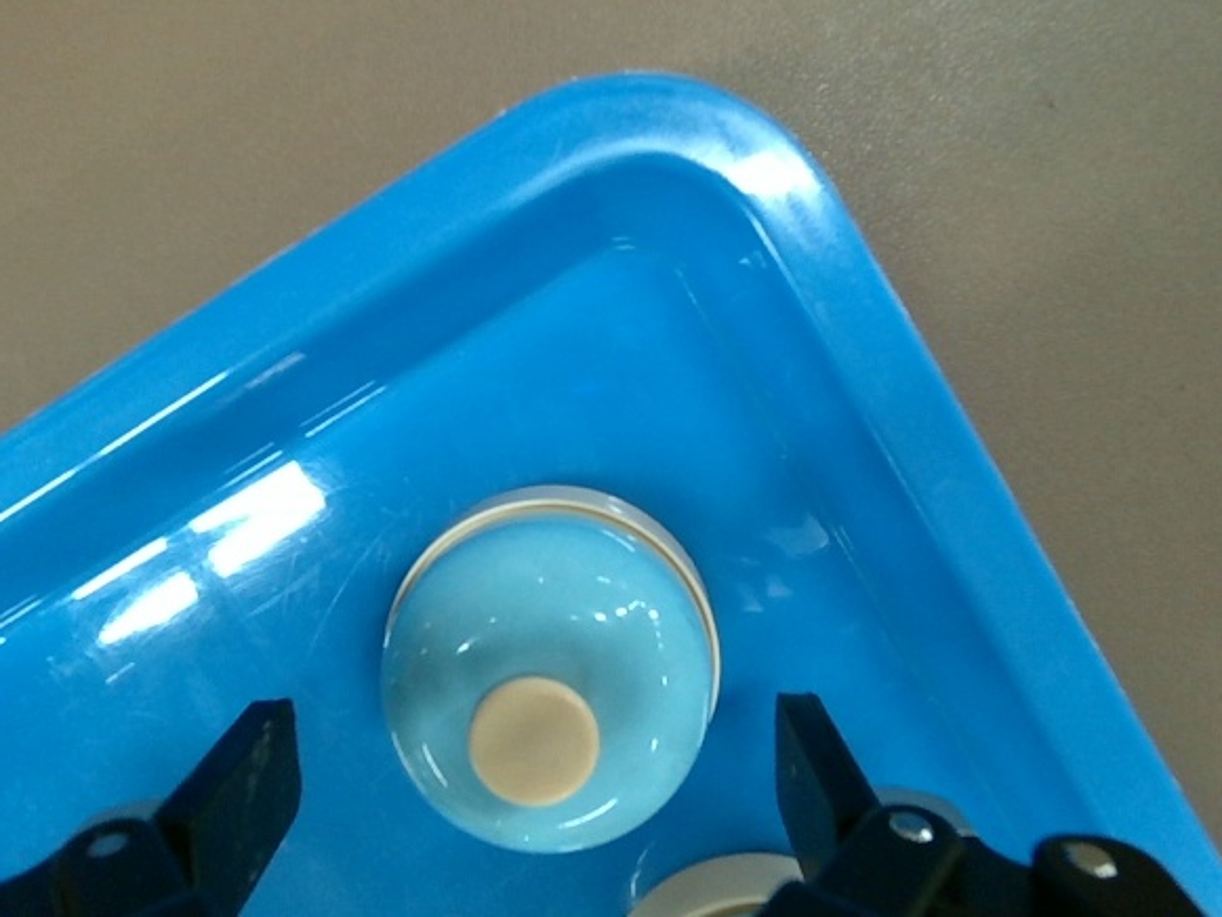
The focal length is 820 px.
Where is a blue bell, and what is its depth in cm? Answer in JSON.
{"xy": [550, 667], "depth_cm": 12.8}
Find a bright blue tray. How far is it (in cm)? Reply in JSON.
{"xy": [869, 337], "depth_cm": 12.9}
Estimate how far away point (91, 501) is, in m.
0.140
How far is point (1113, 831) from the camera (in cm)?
13.4
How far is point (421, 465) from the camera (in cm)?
16.3
